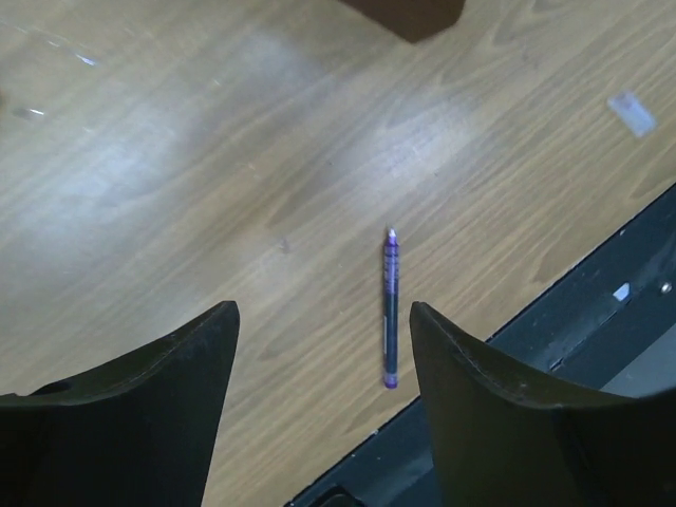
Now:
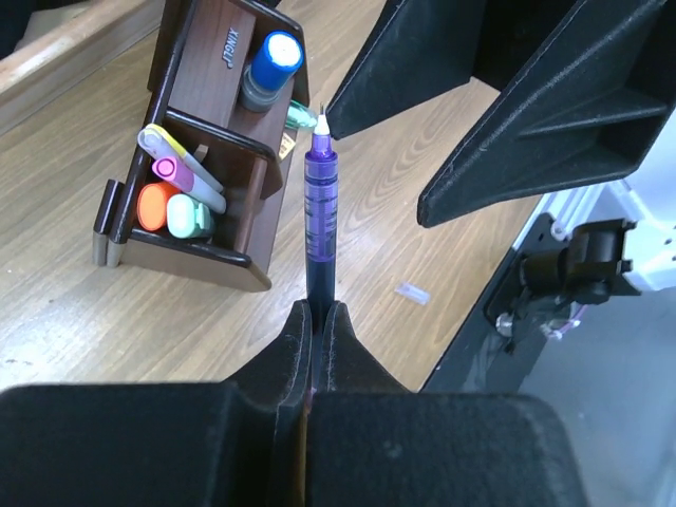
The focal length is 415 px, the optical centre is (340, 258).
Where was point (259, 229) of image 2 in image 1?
out of view
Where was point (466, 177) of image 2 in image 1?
moved
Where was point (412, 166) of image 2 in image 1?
out of view
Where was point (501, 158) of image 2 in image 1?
out of view
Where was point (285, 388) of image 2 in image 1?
on the gripper
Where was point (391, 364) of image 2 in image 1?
[565, 209]
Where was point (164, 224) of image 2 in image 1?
out of view
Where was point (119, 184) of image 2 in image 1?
out of view
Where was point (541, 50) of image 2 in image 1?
moved
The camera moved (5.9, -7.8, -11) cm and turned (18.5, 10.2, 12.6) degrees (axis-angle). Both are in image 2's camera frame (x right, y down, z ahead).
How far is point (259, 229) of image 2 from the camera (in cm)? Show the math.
Same point in image 1: out of view, so can't triangulate
Depth ≈ 35.8 cm
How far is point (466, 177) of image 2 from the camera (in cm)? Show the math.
Same point in image 1: it moved, so can't triangulate
Depth ≈ 12.3 cm
